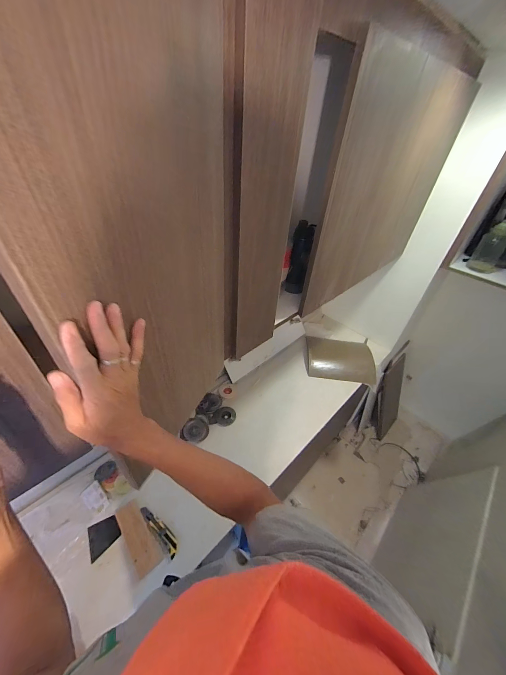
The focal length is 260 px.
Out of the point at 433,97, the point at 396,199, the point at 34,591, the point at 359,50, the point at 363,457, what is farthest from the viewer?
the point at 363,457

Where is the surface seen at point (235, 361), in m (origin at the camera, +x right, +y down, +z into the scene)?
(-0.100, 0.134, 1.454)

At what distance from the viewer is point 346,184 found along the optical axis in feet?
2.294

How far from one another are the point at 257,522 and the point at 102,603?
0.830m

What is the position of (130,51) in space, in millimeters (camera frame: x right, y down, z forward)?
(-109, -255, 232)

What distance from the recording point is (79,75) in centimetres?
19.8

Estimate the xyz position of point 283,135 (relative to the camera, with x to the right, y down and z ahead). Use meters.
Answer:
(0.057, -0.371, 0.477)

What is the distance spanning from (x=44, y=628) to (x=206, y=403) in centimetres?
101.1

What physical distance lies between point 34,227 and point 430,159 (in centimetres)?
141.9

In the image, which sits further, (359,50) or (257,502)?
(359,50)

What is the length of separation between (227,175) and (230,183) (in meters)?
0.014

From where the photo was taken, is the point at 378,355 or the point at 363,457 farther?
the point at 363,457

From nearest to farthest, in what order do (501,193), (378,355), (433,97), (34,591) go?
(34,591)
(433,97)
(501,193)
(378,355)

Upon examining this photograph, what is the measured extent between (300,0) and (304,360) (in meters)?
1.426

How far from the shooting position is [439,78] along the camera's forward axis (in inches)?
30.76

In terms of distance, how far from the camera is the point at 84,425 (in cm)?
28.5

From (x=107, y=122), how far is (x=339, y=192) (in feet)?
2.022

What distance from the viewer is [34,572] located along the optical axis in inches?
12.05

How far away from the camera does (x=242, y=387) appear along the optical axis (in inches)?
56.45

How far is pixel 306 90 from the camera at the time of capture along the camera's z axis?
1.515 feet

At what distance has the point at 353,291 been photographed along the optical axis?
6.117ft

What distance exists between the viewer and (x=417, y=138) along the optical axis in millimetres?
871

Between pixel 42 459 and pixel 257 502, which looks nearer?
pixel 257 502
